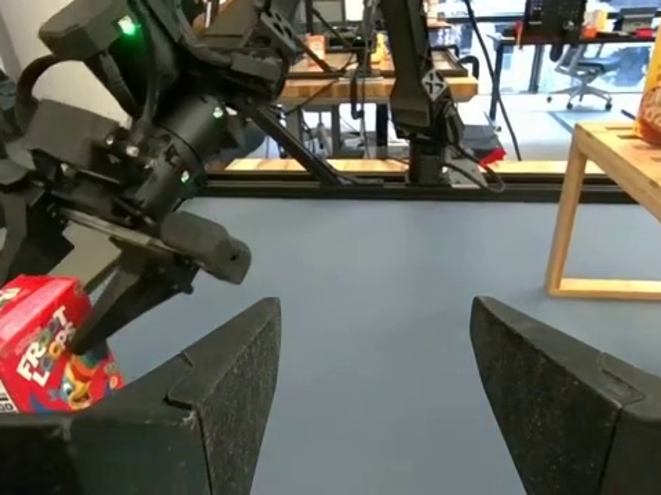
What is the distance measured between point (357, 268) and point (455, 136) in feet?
0.84

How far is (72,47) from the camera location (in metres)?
0.26

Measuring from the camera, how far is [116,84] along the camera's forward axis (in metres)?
0.29

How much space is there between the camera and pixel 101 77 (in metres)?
0.28

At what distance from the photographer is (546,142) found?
122.44 inches

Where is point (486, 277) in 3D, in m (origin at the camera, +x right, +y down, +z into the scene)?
(0.169, 0.032, 0.476)

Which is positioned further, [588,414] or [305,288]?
[305,288]

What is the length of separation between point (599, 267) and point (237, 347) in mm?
506

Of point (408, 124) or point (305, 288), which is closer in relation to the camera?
point (305, 288)

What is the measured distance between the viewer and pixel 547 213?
600 millimetres

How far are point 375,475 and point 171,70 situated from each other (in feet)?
0.99

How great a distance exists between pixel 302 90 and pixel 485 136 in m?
1.01

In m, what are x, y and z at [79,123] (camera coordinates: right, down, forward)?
(-0.144, -0.072, 0.259)

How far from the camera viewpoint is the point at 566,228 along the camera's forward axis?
16.04 inches

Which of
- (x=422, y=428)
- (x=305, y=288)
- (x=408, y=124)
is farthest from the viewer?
(x=408, y=124)

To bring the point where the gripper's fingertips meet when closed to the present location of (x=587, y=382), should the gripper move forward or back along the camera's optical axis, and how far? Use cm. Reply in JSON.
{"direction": "back", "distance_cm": 4.6}

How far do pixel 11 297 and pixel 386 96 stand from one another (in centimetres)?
156.5

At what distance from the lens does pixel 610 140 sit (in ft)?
1.05

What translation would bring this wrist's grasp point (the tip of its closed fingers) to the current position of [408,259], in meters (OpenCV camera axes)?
(0.077, -0.004, 0.408)

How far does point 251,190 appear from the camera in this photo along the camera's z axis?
711 mm

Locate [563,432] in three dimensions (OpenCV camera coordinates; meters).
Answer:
(0.037, 0.029, 0.069)

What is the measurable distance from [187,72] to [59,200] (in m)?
0.12

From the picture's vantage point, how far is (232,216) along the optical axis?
0.65 metres

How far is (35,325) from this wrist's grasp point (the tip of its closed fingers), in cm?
22.7

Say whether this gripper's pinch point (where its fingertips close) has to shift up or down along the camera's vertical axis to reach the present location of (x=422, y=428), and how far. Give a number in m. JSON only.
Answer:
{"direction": "down", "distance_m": 0.111}

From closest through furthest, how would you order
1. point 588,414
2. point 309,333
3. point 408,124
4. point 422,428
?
1. point 588,414
2. point 422,428
3. point 309,333
4. point 408,124
